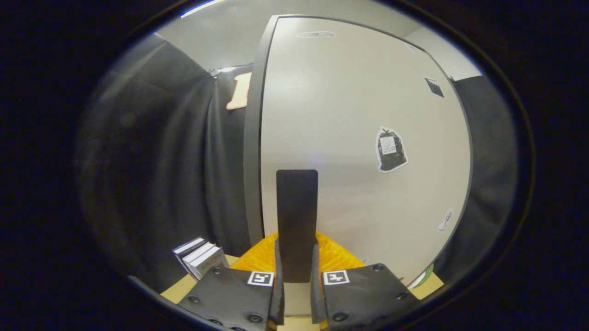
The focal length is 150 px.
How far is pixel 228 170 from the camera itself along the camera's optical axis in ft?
2.35

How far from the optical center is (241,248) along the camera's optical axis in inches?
27.96

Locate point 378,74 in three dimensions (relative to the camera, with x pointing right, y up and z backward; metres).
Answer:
(0.110, 0.153, -0.142)

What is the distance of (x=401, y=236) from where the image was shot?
150 millimetres

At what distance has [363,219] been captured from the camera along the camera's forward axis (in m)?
0.15

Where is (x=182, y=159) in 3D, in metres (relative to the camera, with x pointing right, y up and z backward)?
(-0.589, 0.073, -0.608)

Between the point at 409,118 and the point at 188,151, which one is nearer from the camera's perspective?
the point at 409,118

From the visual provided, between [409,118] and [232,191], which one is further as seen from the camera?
[232,191]

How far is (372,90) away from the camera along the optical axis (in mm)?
146

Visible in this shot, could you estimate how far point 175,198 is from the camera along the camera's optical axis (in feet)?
1.81

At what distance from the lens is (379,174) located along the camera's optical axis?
0.485ft

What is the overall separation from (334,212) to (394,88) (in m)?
0.20

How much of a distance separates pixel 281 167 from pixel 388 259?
0.687 ft

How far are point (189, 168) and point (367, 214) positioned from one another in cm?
82.5

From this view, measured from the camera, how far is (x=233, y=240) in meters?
0.72

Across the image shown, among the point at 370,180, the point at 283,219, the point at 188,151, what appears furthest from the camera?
the point at 188,151

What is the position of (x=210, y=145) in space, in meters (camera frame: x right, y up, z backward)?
(-0.478, 0.168, -0.722)

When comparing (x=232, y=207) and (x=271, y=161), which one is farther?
(x=232, y=207)

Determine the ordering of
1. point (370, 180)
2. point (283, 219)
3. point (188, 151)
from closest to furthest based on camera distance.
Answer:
1. point (283, 219)
2. point (370, 180)
3. point (188, 151)

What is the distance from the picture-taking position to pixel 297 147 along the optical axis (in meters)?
0.15

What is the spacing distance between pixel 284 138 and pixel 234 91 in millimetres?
826

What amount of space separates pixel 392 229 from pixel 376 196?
0.199ft

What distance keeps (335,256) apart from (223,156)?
76.8 centimetres
